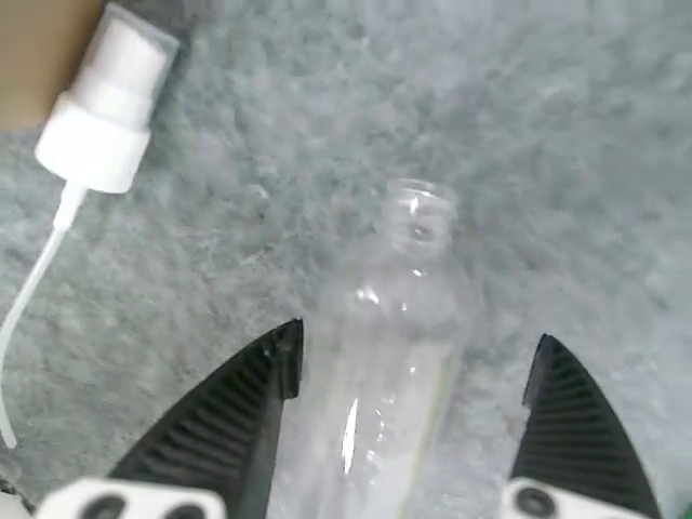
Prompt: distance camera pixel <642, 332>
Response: 0.165 m

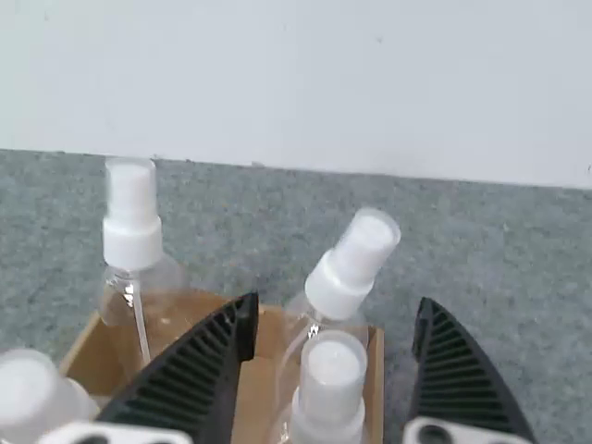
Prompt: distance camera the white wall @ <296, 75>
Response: 0.393 m

